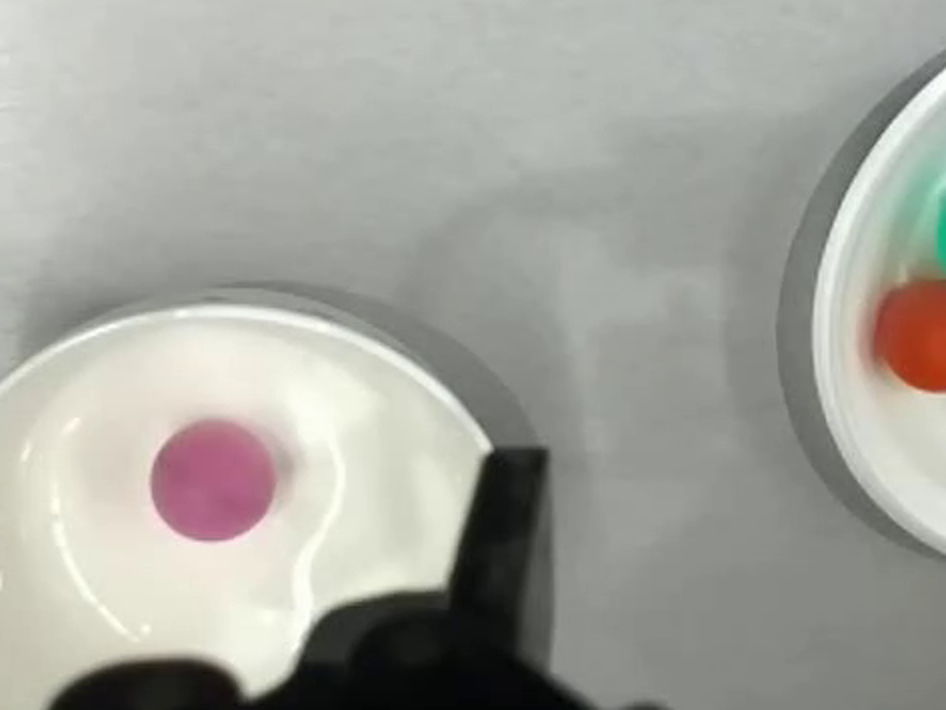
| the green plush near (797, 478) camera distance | Green plush not found. |
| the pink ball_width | 1.6in. |
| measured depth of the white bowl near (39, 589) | 18.6in. |
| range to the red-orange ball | 19.3in. |
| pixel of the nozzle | Nozzle not found. |
